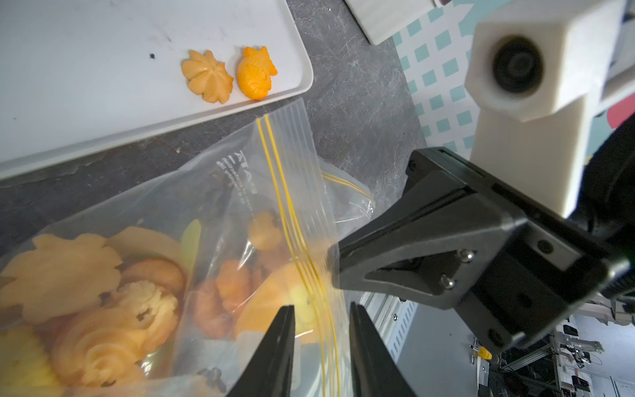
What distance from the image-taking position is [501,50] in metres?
0.08

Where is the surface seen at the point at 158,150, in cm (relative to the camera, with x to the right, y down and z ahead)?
(-12.4, -3.0, 17.0)

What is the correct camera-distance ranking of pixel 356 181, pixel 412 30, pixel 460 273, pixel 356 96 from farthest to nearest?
1. pixel 412 30
2. pixel 356 96
3. pixel 356 181
4. pixel 460 273

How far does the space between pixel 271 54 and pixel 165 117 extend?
0.14 meters

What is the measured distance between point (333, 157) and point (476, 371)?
26.50 inches

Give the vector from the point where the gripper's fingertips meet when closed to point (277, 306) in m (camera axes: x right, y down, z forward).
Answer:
(-0.029, 0.022, 0.055)

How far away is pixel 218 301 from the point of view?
0.16 meters

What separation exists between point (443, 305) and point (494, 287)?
2.7 cm

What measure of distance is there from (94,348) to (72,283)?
3.4 centimetres

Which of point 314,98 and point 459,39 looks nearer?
point 314,98

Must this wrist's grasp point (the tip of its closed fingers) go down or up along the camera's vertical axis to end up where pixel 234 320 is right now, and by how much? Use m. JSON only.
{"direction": "down", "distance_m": 0.034}

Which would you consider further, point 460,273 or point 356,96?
point 356,96

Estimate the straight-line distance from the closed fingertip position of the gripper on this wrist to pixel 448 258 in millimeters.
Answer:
68

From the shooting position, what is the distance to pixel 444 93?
0.55 metres

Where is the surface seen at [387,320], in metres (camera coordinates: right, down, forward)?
(0.104, 0.185, 0.342)

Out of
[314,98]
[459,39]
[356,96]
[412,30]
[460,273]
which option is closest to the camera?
[460,273]

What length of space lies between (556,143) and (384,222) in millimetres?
75

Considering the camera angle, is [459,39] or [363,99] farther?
[459,39]

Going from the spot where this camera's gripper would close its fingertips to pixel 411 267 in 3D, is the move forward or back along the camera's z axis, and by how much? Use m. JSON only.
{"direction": "forward", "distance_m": 0.025}

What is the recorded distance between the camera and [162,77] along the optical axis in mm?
176

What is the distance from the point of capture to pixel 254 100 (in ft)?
0.76

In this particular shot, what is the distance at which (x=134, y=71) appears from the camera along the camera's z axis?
6.44 inches

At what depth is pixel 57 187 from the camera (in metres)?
0.13

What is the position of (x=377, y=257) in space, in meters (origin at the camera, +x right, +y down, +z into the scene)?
(0.028, 0.029, 0.108)

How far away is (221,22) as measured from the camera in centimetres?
22.0

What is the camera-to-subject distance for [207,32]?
0.682ft

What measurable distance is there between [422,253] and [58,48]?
0.790 feet
